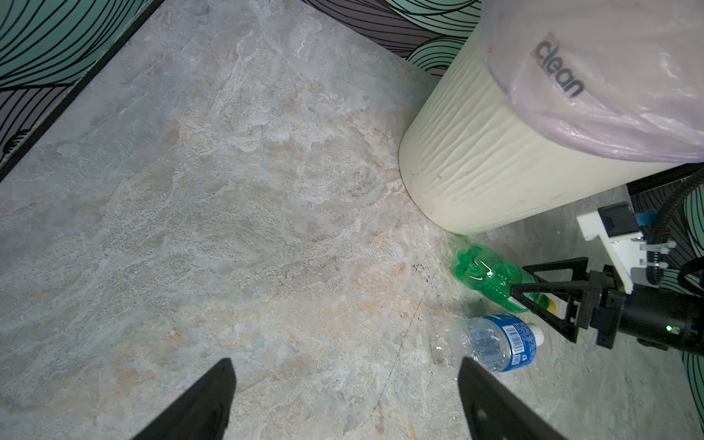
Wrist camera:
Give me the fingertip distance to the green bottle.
Approx. 322 mm
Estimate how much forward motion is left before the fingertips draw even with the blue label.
Approx. 160 mm
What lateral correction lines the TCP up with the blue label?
Right 220 mm
